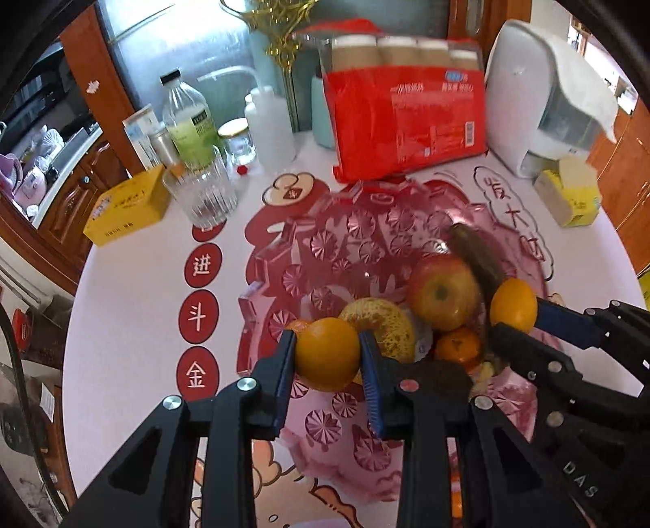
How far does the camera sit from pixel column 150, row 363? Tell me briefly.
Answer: Its depth is about 227 millimetres.
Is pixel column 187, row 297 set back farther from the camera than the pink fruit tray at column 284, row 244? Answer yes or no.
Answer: yes
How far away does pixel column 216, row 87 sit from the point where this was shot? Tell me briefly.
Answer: The camera is 309 millimetres from pixel column 216, row 87.
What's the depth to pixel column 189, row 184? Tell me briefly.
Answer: 261 millimetres.
